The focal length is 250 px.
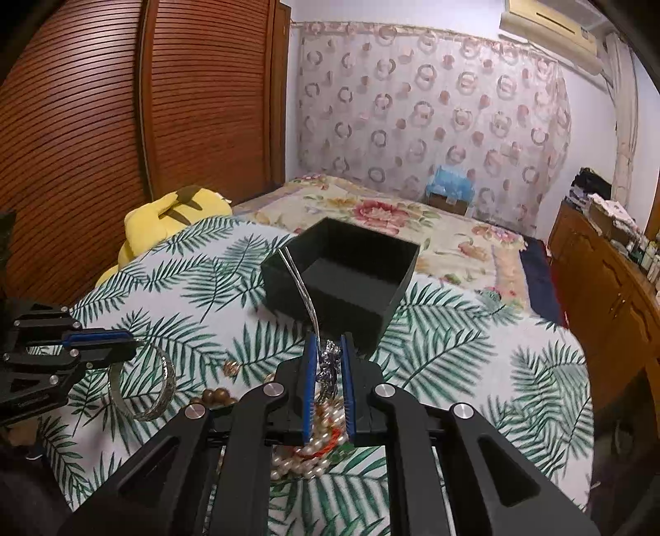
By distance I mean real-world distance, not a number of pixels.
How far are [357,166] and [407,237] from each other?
1.279m

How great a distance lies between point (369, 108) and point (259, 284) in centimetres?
198.9

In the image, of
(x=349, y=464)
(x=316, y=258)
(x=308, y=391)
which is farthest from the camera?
(x=316, y=258)

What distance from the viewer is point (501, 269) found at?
0.864 m

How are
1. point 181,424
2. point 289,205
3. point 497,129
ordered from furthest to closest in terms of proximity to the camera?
point 497,129 > point 289,205 > point 181,424

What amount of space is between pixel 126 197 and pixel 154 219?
1.002ft

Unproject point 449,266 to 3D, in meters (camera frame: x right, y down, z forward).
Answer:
(0.440, -0.044, 0.852)

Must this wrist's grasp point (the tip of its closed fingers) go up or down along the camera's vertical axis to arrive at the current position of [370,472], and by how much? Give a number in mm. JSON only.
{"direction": "down", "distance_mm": 104}

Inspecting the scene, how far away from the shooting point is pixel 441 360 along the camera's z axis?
221 mm

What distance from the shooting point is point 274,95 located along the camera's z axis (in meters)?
1.078

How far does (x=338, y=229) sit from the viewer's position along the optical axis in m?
0.319

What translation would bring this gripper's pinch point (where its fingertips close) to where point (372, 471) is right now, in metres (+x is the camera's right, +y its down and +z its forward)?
(0.030, 0.103, 0.014)

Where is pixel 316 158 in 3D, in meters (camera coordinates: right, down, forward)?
(-0.116, -1.091, 2.128)

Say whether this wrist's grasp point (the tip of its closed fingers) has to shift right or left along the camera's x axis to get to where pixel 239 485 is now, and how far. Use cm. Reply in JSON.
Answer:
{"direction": "left", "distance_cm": 2.2}

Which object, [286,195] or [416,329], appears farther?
[286,195]

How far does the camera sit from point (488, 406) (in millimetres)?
177

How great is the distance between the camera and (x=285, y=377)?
0.090 meters

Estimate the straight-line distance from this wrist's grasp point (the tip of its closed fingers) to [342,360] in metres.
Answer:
0.028

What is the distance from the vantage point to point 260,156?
3.987ft

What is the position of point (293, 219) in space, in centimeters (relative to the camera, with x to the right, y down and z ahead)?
(-14.9, -24.7, 103.6)

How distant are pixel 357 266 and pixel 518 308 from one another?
703 millimetres

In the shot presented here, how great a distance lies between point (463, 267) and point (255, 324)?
82.8 cm

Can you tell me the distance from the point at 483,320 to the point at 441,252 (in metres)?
0.748

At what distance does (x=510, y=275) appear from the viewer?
0.833 m

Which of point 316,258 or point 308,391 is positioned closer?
point 308,391

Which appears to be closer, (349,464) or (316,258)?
(349,464)

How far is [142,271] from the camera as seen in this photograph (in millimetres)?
314
